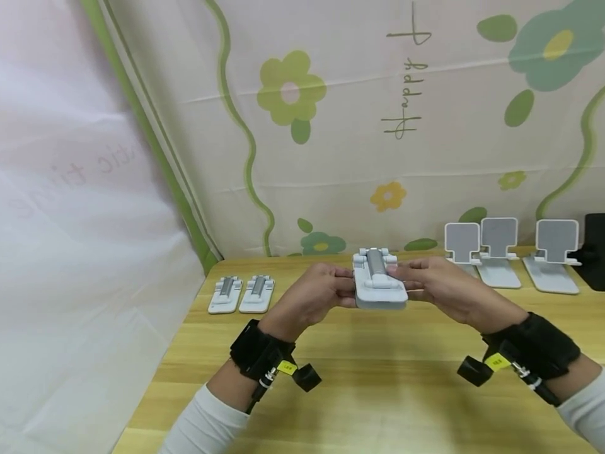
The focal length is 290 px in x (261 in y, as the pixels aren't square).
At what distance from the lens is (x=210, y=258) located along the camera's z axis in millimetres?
806

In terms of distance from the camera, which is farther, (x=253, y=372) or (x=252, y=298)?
(x=252, y=298)

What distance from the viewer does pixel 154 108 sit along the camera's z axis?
0.584 m

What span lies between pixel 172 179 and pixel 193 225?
0.145m

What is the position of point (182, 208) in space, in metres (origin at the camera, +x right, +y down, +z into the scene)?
(-0.283, -0.048, 0.679)

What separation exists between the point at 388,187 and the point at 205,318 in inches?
20.49

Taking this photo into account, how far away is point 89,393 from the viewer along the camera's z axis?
0.421 metres

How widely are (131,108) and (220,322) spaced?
1.660ft

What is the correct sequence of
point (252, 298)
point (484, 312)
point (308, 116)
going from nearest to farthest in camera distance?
point (484, 312) < point (308, 116) < point (252, 298)

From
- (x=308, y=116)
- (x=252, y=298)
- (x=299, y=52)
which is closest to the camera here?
(x=299, y=52)

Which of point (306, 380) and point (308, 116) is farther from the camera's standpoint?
point (308, 116)

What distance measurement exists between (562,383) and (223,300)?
579 millimetres

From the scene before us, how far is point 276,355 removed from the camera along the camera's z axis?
1.175 feet

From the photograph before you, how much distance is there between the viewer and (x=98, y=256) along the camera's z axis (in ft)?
1.445

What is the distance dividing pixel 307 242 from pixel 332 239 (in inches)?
2.62

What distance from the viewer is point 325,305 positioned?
0.382m

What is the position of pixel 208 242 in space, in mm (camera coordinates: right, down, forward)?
(-264, 50, 805)

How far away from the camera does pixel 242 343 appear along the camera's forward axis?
1.193 ft

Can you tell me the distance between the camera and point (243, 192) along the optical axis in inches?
27.12

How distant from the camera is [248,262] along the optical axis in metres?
0.805

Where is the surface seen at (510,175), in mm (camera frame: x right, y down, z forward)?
(409, -112, 596)

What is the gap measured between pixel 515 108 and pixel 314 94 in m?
0.346

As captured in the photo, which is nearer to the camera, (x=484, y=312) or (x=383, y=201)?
(x=484, y=312)
